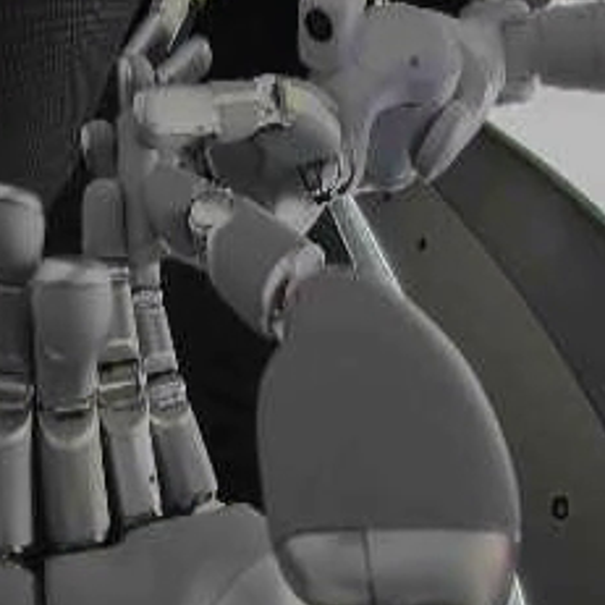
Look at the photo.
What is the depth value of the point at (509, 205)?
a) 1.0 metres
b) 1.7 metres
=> b)
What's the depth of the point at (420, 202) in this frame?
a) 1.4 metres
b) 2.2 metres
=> b)
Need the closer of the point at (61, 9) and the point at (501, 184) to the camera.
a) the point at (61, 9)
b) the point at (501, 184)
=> a)
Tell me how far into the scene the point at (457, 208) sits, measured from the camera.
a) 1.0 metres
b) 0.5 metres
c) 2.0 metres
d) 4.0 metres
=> c)
